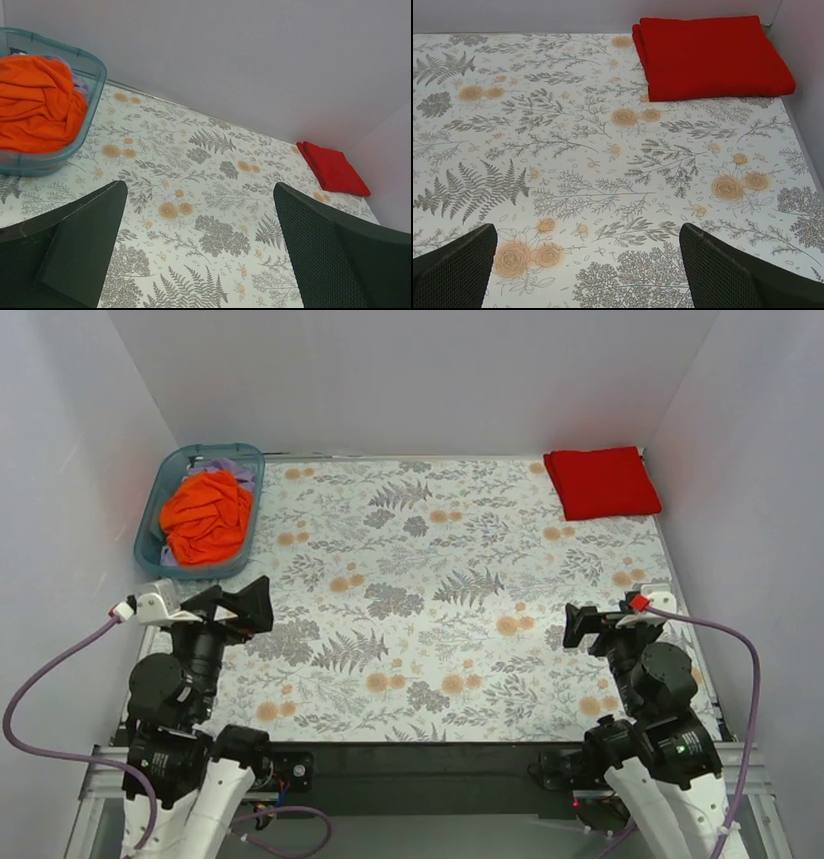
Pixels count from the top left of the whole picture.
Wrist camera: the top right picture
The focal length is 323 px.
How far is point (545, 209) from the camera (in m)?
0.40
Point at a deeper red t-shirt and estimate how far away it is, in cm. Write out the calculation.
Position in the image: (708, 55)
Opposite edges: (640, 60), (780, 56)
Size in the image = sqrt((780 - 640)^2 + (60 - 56)^2) = 140 px
Actual size ≈ 22.7 cm
Distance = focal length * actual size / size in the image = 323 * 22.7 / 140 = 52.4 cm
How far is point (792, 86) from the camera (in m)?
0.48
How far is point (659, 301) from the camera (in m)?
0.34
